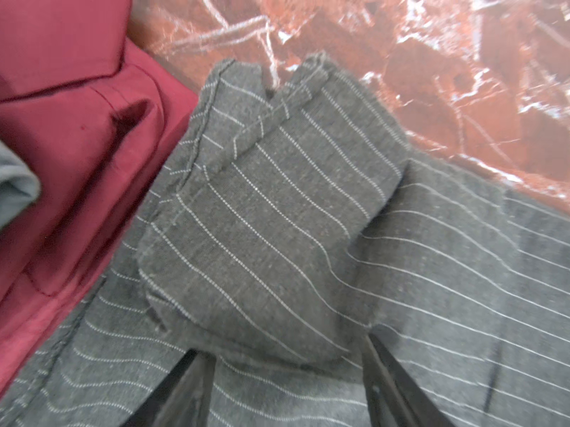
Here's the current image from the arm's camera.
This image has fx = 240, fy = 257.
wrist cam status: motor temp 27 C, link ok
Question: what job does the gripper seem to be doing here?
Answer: It seems to be folding or handling a grey striped piece of cloth.

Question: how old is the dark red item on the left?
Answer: can't tell from the photo

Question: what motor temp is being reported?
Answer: 27 C

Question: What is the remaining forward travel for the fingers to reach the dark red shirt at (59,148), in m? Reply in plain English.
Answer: Approx. 0.038 metres.

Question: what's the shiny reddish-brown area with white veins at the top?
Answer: It's a polished surface that looks like marble or similar stone.

